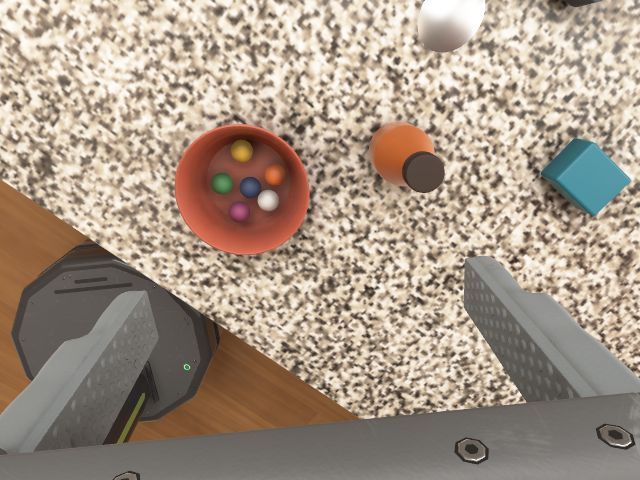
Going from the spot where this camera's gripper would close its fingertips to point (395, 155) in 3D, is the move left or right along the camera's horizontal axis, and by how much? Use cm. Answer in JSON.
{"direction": "right", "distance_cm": 6.3}

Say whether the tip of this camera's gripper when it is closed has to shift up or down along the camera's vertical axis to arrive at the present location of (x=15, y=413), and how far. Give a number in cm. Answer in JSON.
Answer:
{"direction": "down", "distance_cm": 1.8}

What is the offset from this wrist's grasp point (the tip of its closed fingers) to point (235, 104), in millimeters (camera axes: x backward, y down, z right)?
(-250, -143, -72)

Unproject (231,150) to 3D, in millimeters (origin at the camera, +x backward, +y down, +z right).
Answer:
(-405, -79, -78)

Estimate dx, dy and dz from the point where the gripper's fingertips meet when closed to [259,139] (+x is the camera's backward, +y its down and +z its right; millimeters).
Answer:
(-250, -111, -50)

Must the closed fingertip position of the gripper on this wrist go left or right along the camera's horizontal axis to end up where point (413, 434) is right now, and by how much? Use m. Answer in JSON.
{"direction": "right", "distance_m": 0.018}

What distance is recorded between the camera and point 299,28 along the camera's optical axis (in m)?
0.39

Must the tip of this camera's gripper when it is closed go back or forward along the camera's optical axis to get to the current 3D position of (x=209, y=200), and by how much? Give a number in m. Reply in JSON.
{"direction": "forward", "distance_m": 0.269}

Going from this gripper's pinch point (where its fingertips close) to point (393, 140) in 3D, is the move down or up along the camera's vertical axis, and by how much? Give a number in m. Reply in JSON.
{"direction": "up", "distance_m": 0.101}

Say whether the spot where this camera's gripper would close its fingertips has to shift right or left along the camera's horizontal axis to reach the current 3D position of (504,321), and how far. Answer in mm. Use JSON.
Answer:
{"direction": "right", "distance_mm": 56}

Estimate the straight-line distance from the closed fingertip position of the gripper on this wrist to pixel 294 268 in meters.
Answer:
0.31

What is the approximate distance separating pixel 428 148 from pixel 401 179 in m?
0.03

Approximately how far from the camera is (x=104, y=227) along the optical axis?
448mm

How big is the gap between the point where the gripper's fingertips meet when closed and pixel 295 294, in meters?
0.32

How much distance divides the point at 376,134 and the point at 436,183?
10.7 cm

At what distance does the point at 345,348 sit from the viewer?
50.2 cm

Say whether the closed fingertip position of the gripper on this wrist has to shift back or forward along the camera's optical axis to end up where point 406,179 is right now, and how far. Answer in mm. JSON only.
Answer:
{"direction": "forward", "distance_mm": 161}

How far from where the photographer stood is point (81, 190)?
1.428 ft

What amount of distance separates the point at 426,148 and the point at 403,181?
3.1 cm

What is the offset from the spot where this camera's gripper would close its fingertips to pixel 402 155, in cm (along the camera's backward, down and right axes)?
(-18.6, -8.5, 6.7)
